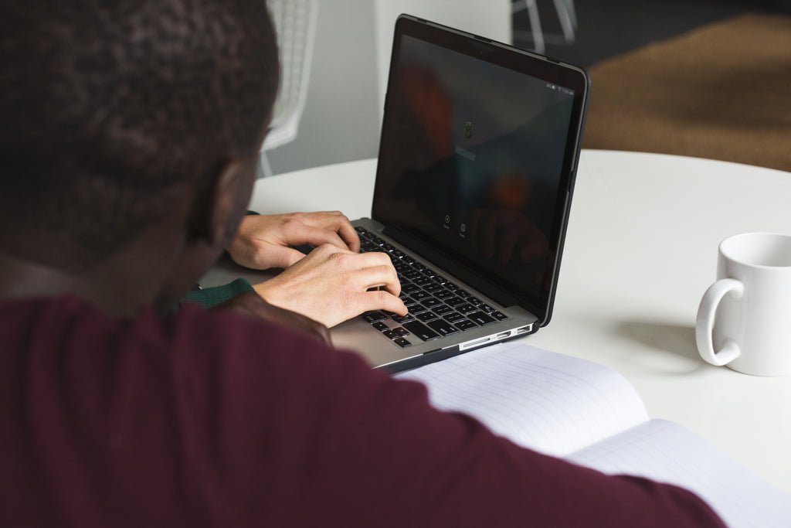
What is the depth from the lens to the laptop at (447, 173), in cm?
162.4
